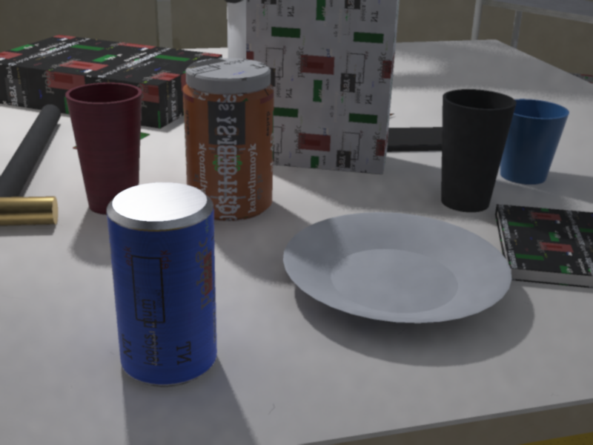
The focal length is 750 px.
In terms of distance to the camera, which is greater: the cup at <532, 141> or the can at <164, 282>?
The cup.

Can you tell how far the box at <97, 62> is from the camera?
Roughly 103.1 centimeters.

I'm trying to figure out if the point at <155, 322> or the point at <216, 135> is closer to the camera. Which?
The point at <155, 322>.

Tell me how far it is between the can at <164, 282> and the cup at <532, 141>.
Roughly 49.1 centimeters.

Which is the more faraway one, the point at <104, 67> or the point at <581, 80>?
The point at <581, 80>.

